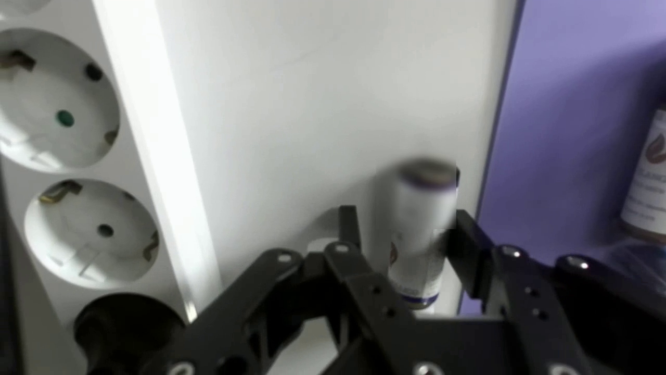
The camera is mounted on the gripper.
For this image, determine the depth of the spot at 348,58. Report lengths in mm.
about 148 mm
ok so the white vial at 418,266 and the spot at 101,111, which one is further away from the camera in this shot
the white vial at 418,266
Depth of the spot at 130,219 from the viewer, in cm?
about 14.2 cm
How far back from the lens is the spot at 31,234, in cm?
about 12.4 cm
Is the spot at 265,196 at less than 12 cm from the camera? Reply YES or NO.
NO
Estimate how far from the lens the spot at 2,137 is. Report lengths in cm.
about 11.5 cm
